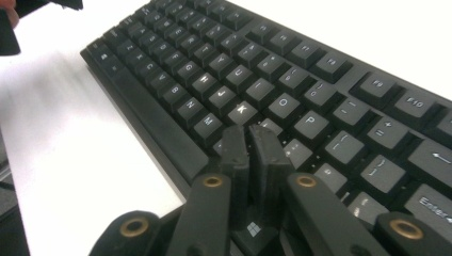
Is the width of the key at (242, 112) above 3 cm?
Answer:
No
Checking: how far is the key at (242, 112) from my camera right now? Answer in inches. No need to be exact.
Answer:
5 in
